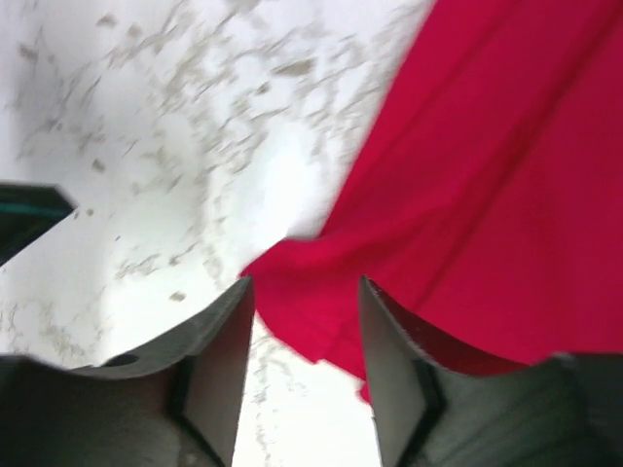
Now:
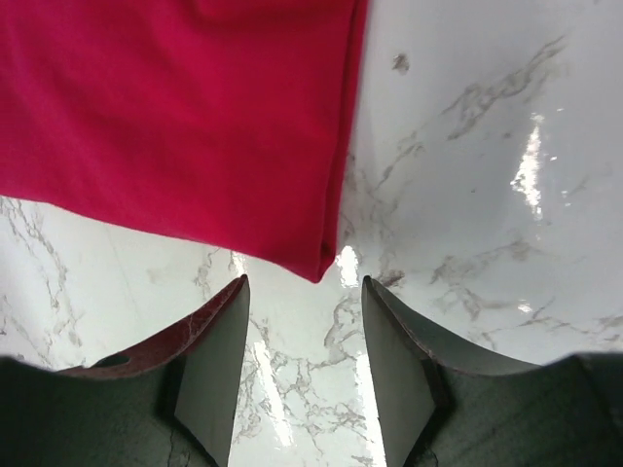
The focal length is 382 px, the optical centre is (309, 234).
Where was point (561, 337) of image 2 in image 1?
out of view
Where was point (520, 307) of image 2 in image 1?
out of view
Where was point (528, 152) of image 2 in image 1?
out of view
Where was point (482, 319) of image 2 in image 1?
out of view
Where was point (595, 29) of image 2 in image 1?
out of view
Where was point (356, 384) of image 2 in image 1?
out of view
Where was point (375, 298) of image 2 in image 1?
on the gripper
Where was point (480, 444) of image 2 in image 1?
on the gripper
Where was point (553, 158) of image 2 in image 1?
out of view
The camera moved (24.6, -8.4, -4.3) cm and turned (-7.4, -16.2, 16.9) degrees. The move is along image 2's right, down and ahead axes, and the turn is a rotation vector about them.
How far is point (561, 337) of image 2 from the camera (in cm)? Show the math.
In image 1: out of view, so can't triangulate
Depth by eye ≈ 14.2 cm
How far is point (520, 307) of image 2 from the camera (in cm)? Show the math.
In image 1: out of view, so can't triangulate
Depth by eye ≈ 14.4 cm
